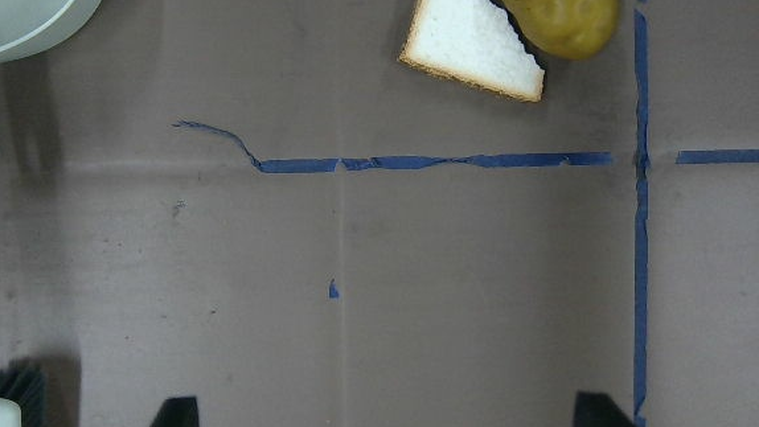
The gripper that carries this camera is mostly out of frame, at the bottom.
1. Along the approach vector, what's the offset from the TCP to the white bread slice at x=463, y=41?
The white bread slice at x=463, y=41: 30.5cm.
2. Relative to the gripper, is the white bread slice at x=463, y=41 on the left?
no
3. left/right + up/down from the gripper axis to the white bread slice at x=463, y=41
You'd move 7.8cm right and 13.2cm up.
